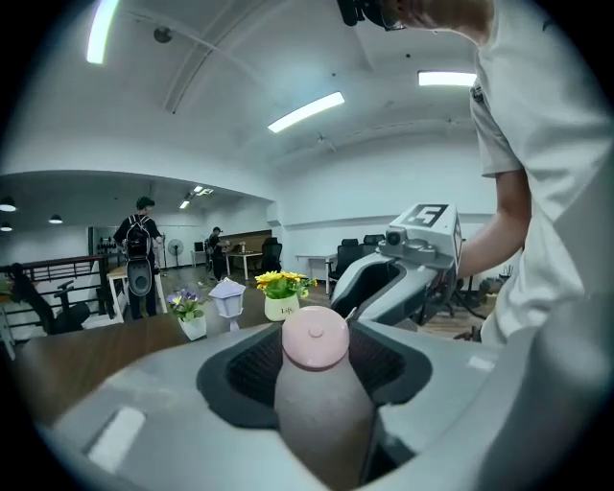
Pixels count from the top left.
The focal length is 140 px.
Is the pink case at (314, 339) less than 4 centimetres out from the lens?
No.
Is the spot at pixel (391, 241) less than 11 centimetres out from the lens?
No.
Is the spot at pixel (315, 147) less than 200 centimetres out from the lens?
No.
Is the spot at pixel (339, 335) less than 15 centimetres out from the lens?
Yes.
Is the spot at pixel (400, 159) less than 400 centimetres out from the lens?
Yes.
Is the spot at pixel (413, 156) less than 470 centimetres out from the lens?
Yes.
